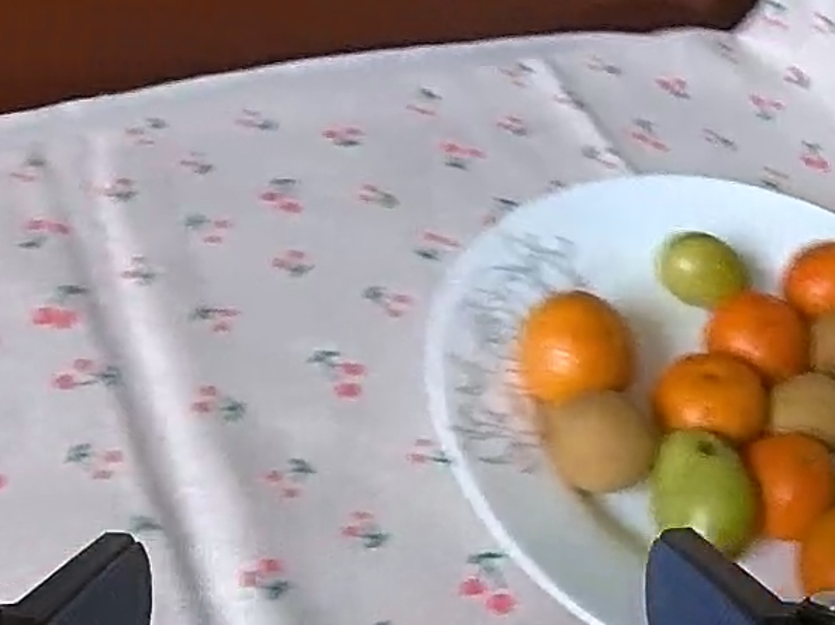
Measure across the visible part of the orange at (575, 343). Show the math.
True size: about 3.2 cm
Endpoints: (515, 357), (629, 332)
Size in pixels = sqrt((629 - 515)^2 + (357 - 332)^2) = 117 px
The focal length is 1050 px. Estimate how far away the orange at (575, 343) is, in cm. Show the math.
Distance = focal length * true size / size in pixels = 1050 * 3.2 / 117 = 28.7 cm
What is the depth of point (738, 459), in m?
0.259
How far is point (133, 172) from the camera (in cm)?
35.2
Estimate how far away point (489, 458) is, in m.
0.270
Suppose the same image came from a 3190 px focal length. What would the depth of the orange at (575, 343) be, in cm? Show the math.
Distance = focal length * true size / size in pixels = 3190 * 3.2 / 117 = 87.2 cm
